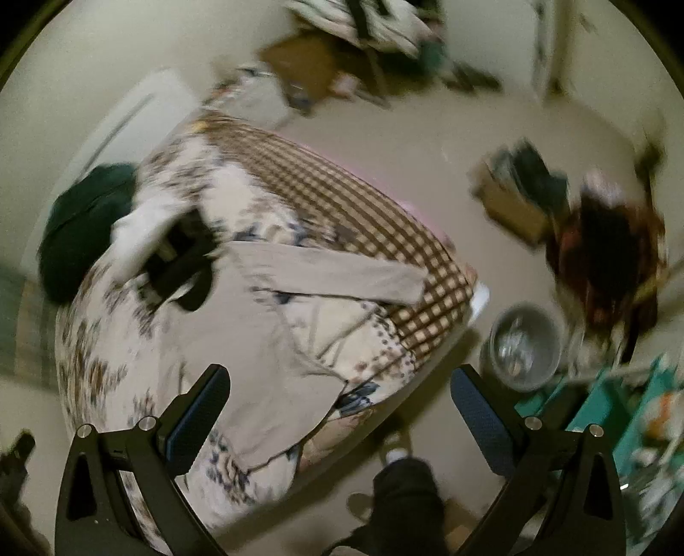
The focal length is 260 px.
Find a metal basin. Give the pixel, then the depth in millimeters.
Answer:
(523, 347), 805 millimeters

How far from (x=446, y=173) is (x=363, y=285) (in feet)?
4.17

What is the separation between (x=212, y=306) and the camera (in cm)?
68.2

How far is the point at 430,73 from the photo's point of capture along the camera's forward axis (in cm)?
185.2

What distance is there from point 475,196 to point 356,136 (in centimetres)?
101.0

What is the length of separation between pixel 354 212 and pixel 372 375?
0.41 metres

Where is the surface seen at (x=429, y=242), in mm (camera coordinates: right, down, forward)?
(219, -117, 610)

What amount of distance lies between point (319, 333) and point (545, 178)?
123.6cm

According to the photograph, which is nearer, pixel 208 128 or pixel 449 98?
pixel 208 128

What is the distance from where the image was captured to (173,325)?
0.71m

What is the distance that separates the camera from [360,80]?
1.88 metres

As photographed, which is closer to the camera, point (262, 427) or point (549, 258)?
point (262, 427)

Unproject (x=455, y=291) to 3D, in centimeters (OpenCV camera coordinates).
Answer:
(27.5, 0.3, 58.8)

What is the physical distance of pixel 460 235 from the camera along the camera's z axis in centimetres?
125.7

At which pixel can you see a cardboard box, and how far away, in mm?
[513, 200], 1076 mm

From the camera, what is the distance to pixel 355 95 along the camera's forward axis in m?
2.00

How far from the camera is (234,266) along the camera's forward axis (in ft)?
2.31

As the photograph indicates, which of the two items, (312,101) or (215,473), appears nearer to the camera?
(215,473)

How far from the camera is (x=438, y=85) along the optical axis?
1845 mm

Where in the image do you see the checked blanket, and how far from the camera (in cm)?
[342,197], 68.8 cm
